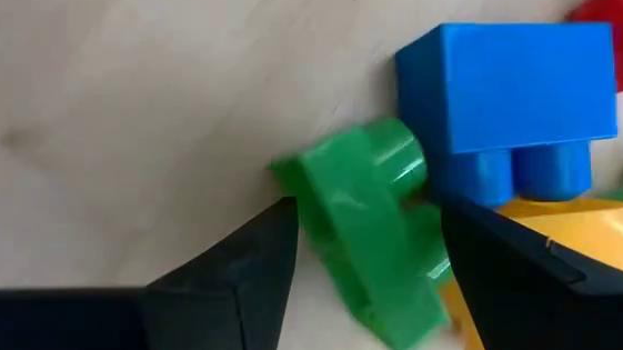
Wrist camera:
Decreasing the gripper's distance from the blue block located at (506, 85) requires a lateral move to the right.
For the yellow block located at (601, 228) versus the blue block located at (506, 85) in the camera frame, the vertical direction is down.
The side of the image the green block located at (351, 178) must move toward to reach the blue block located at (506, 85) is the right.
best vertical move in the frame to get closer to the green block located at (351, 178): up
If the robot picked up the green block located at (351, 178), it would carry it to the yellow block located at (601, 228) by moving it to the right in the frame.
